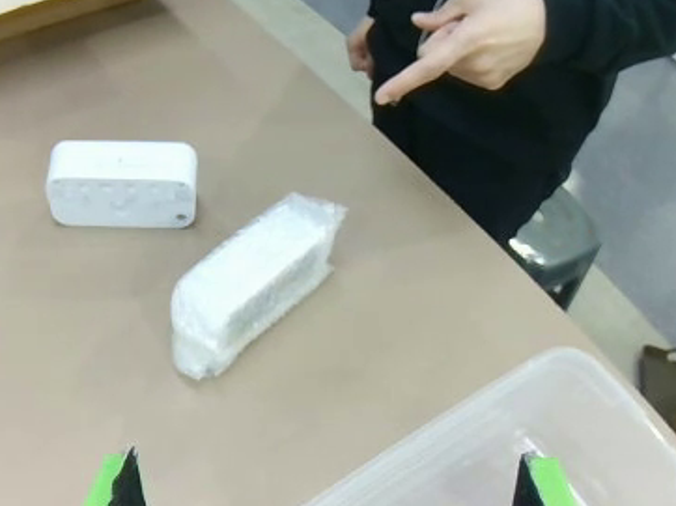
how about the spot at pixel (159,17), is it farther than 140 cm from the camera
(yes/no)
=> No.
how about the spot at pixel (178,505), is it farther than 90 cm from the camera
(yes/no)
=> No.
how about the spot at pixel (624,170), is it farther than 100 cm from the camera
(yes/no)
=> Yes.
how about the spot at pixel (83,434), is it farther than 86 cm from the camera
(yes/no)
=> No.
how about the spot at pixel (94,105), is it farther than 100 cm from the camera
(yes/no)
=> No.
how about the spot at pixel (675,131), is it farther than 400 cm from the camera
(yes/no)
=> No.
